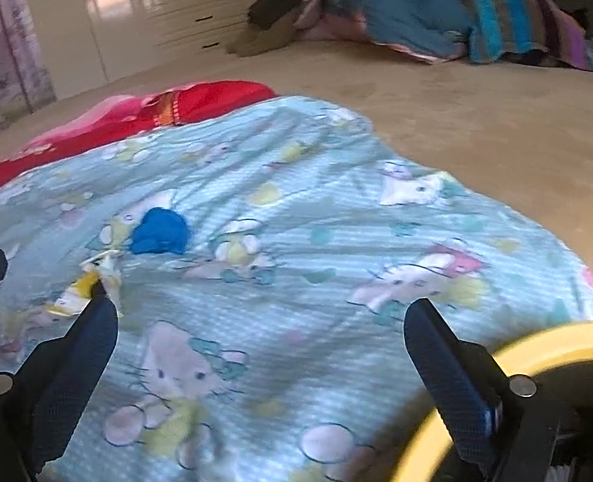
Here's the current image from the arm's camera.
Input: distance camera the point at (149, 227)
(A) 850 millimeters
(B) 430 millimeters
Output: (B)
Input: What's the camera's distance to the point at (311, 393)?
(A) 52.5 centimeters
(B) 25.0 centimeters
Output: (B)
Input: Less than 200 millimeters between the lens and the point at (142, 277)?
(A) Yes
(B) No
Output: (B)
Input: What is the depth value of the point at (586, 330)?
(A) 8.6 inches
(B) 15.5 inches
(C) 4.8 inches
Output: (A)
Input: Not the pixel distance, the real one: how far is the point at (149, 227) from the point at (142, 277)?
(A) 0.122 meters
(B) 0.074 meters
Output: (B)
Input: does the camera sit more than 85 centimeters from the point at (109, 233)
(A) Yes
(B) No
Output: (B)
